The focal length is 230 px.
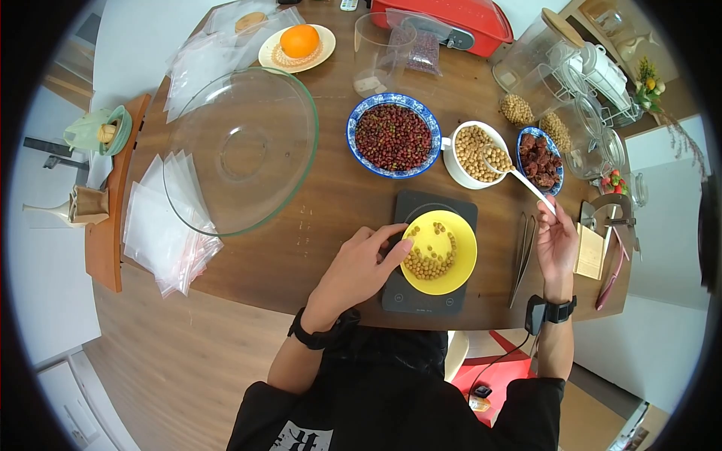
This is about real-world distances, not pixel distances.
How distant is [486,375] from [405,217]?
798 mm

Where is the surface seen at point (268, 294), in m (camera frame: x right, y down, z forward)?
(-0.163, 0.100, 0.356)

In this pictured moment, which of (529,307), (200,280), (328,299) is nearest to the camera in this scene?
(328,299)

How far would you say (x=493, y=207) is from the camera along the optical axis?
0.377 m

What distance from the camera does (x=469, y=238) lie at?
0.319m

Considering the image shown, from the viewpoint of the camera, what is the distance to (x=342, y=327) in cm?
31.0

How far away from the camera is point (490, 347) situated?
1131mm

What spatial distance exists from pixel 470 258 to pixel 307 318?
242 millimetres

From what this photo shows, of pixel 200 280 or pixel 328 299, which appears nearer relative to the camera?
pixel 328 299

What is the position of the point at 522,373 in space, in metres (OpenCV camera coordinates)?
(0.651, 0.576, 0.668)

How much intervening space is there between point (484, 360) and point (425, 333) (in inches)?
15.19

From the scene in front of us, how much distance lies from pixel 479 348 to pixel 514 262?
105.0cm

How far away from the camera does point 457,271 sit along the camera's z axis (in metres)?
0.337

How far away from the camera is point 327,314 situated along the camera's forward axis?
0.264 metres

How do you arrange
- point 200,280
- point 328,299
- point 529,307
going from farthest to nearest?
point 200,280
point 529,307
point 328,299

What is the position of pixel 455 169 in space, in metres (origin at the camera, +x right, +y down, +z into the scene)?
(0.142, -0.103, 0.335)

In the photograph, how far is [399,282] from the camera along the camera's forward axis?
350 mm

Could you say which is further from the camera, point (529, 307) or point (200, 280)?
point (200, 280)

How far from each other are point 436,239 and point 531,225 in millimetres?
220

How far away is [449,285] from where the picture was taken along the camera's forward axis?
324 mm

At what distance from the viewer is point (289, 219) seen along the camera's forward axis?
357mm

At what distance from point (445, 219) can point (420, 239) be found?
0.051 meters
